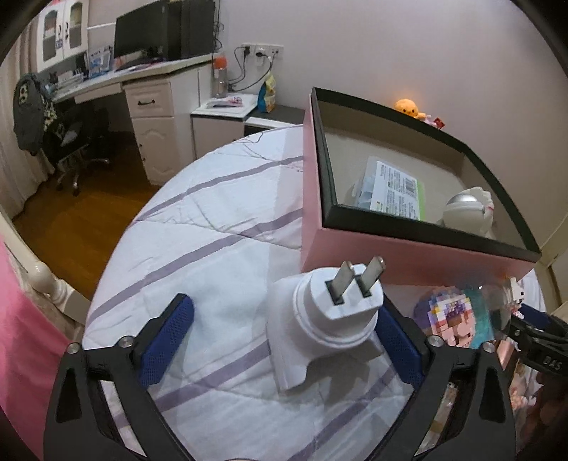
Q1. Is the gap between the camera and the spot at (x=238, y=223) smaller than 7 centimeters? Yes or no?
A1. No.

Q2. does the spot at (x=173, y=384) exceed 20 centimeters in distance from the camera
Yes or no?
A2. No.

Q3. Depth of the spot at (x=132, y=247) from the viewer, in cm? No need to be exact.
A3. I'd estimate 13 centimeters.

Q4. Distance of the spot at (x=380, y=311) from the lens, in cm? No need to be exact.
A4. I'd say 9 centimeters.

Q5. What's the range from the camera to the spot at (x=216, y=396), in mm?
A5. Close to 80 millimeters.

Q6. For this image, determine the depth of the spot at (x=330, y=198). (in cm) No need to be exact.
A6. Depth: 10 centimeters.

